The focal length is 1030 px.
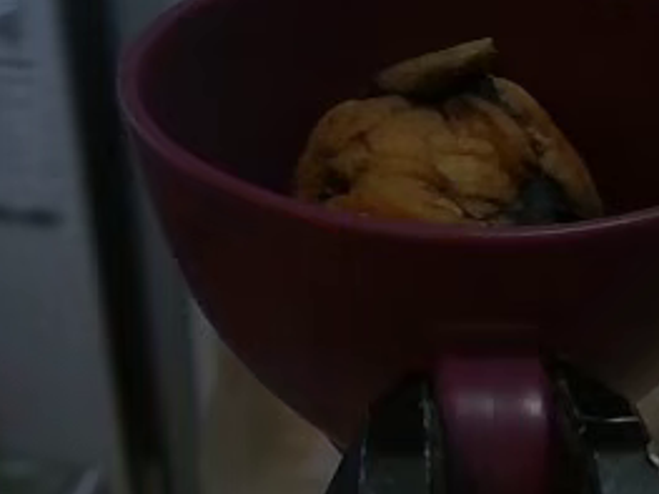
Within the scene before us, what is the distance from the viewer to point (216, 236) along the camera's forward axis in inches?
4.75

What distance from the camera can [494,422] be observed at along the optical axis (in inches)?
3.77

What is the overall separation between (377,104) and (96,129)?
0.49m

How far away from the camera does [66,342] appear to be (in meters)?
0.72

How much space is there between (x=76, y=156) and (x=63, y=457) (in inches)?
9.65

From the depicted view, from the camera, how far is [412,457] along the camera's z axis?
0.275 ft

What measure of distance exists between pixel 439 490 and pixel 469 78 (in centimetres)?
10.6

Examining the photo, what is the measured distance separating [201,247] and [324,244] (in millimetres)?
23

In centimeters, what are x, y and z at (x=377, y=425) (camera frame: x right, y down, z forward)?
(0.4, 1.5, 8.9)

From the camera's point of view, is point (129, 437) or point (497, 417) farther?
point (129, 437)

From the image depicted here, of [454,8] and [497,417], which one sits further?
[454,8]

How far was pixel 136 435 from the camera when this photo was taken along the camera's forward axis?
0.75 metres

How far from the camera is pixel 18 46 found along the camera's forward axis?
0.62 metres

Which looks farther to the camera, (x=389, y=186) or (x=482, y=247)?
(x=389, y=186)

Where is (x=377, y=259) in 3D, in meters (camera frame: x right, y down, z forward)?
(0.005, 0.001, 0.108)

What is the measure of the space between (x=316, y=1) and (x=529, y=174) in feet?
0.17

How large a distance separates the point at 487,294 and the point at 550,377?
1.3cm

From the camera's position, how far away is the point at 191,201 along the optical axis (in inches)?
4.76

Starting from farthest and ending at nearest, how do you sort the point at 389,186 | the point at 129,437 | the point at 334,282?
the point at 129,437, the point at 389,186, the point at 334,282

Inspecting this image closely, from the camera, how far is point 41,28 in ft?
2.00

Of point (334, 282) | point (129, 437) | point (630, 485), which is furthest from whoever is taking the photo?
point (129, 437)

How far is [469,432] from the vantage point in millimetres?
96

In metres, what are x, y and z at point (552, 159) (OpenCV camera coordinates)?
(0.037, -0.015, 0.170)
